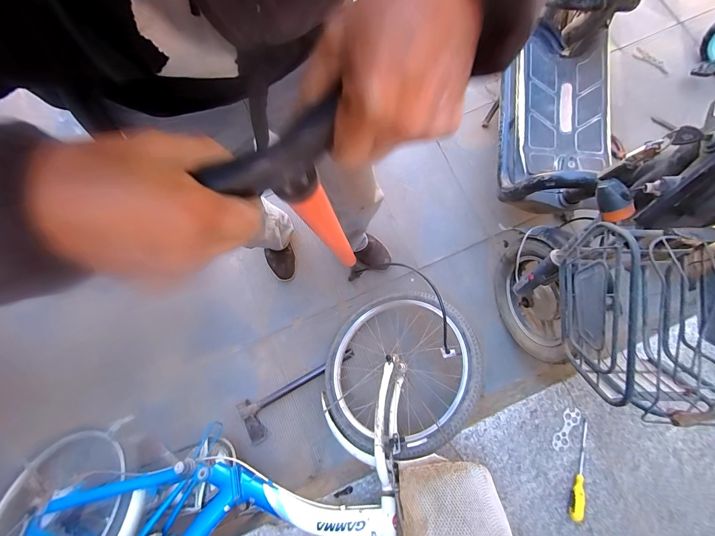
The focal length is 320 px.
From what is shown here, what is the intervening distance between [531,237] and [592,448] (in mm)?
566

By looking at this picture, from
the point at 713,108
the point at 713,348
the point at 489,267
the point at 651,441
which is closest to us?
the point at 713,108

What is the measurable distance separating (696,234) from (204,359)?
129.5 centimetres

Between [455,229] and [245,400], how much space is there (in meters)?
0.939

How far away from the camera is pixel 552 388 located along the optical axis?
868 millimetres

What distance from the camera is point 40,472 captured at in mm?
883

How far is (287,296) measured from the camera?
1.150 meters

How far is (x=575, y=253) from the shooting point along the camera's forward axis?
629 millimetres

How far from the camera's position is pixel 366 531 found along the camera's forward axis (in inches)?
27.83

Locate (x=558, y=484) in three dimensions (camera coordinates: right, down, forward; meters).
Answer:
(0.507, 0.544, 0.798)

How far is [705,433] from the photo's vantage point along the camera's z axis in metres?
0.792

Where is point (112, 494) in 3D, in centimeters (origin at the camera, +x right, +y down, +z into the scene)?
(-66.9, 61.7, 86.5)

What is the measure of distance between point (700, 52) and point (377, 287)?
1412 millimetres

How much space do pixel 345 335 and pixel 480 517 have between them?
1.897 ft

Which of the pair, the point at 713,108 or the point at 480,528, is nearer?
the point at 713,108

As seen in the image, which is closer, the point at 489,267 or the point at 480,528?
the point at 480,528

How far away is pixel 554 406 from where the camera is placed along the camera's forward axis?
850 mm

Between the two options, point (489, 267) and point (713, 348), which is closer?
point (713, 348)

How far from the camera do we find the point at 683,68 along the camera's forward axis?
115.1cm

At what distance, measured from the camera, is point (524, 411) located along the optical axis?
85.2 centimetres

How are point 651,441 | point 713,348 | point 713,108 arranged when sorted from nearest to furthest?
point 713,108 < point 713,348 < point 651,441

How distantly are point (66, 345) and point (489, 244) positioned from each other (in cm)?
150.4

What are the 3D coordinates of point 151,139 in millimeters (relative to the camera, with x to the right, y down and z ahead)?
(-110, -69, 170)
